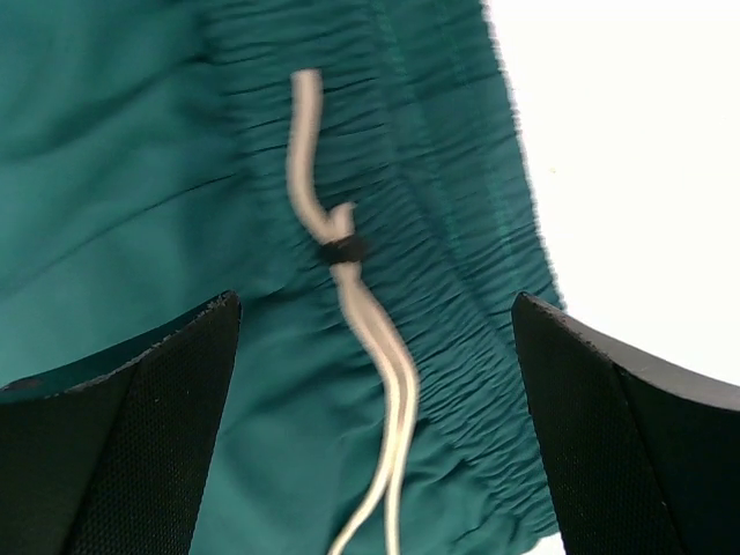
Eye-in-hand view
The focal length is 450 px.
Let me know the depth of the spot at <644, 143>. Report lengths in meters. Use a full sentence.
The spot at <644, 143> lies at roughly 0.194 m from the camera.

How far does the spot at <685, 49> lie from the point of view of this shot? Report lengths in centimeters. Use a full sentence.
The z-distance from the camera to the spot at <685, 49> is 18.4 cm.

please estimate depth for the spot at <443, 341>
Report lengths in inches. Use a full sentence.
The spot at <443, 341> sits 8.0 in from the camera.

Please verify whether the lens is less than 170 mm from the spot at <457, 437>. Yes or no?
No

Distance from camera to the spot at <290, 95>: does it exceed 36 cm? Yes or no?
No

